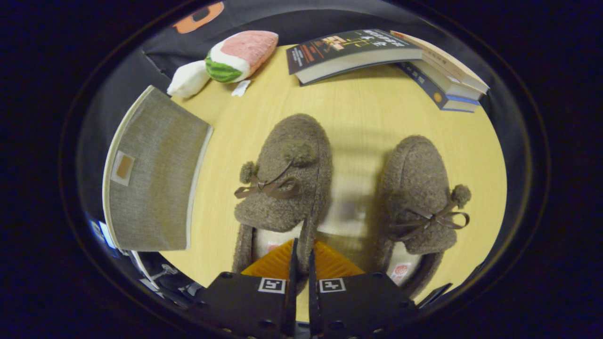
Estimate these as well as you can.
> the depth at the yellow table at 358,118?
7.9 inches
> the depth at the spot at 341,86?
8.9 inches
> the depth at the spot at 186,181?
7.9 inches
> the depth at the spot at 387,125?
7.4 inches
